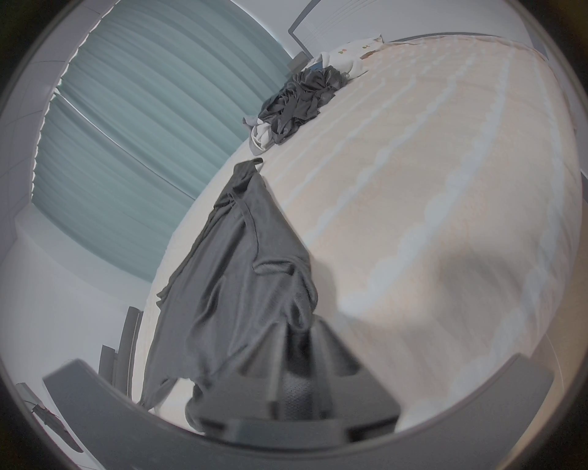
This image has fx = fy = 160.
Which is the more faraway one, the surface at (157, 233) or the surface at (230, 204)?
That would be the surface at (157, 233).

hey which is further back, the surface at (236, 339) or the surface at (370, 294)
The surface at (236, 339), it's more distant.

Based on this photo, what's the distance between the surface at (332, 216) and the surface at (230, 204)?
It comes to 25.8 centimeters.

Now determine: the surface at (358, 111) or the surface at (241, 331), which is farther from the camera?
The surface at (358, 111) is further away.

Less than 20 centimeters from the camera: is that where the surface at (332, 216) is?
Yes

